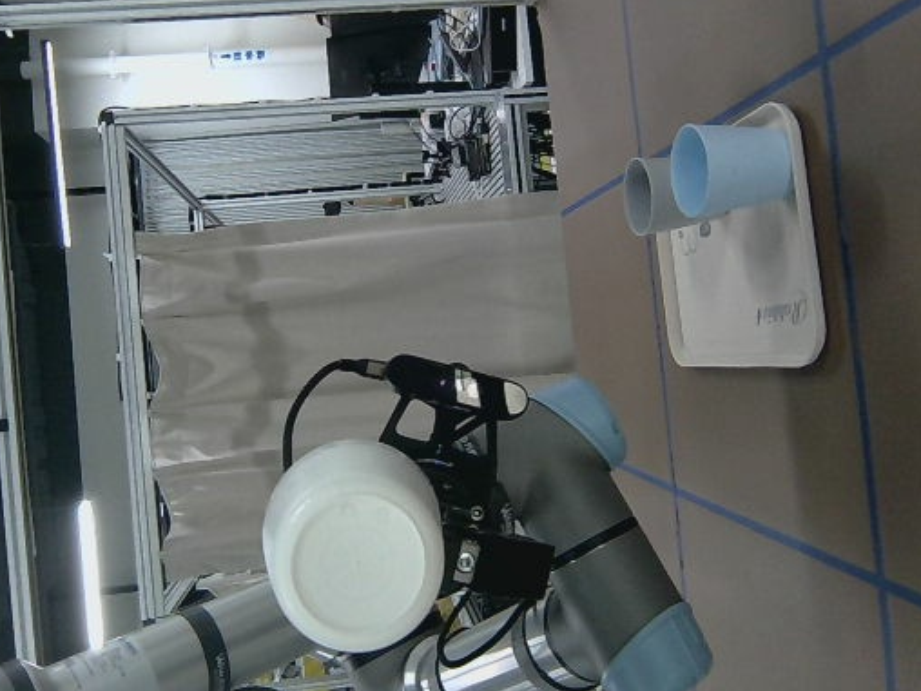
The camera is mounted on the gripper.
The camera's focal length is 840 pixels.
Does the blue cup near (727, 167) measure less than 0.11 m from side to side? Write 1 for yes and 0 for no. 1
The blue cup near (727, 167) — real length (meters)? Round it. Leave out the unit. 0.10
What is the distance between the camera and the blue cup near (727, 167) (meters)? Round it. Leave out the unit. 0.66
